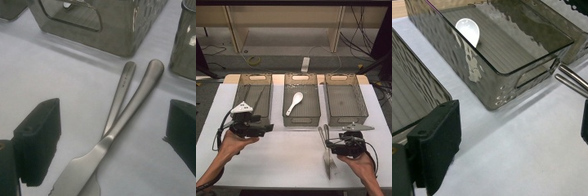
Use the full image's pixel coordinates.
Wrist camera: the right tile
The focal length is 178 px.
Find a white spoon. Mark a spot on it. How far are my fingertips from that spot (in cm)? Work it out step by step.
Where the fingertips would meet: pixel (523, 110), depth ~ 11.4 cm
White spoon: pixel (468, 31), depth ~ 31.2 cm
Ahead = object depth - fingertip depth = 31.2 - 11.4 = 19.8 cm
Right of the fingertips ~ -7.9 cm
Down from the fingertips ~ -12.5 cm
Straight-line distance = sqrt(ahead**2 + right**2 + down**2) = sqrt(19.8**2 + (-7.9)**2 + (-12.5)**2) = 24.7 cm
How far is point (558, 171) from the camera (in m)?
0.222
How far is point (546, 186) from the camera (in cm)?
20.8
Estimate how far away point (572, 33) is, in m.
0.309
